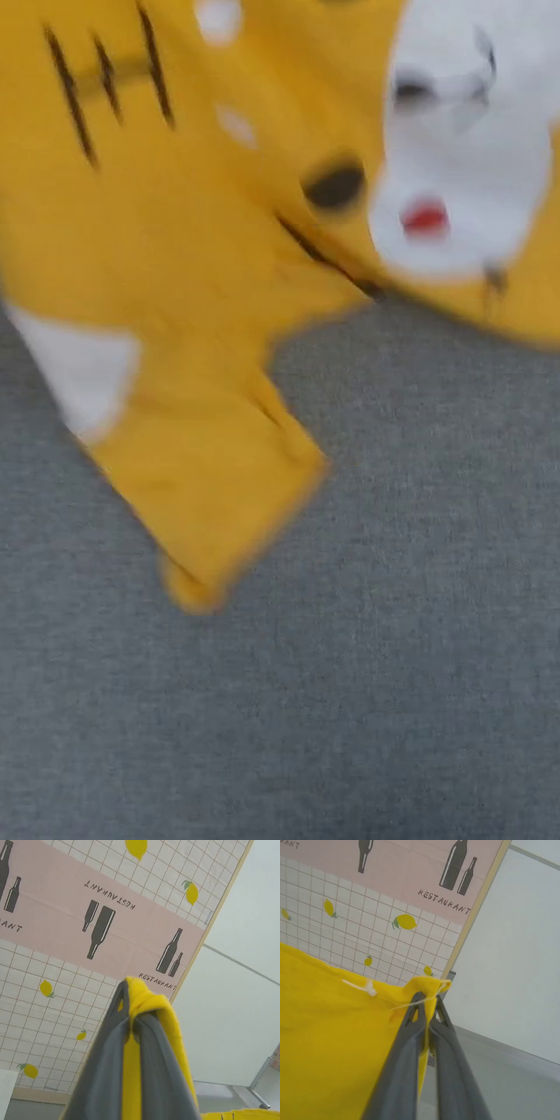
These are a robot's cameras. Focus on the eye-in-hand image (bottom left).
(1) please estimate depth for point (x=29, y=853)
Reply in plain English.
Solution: 1.6 feet, roughly.
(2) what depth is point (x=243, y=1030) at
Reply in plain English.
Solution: That's 4.2 feet.
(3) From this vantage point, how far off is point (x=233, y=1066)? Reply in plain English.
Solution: Somewhere near 4.6 feet.
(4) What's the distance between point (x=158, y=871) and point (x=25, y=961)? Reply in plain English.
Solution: Roughly 1.7 feet in a straight line.
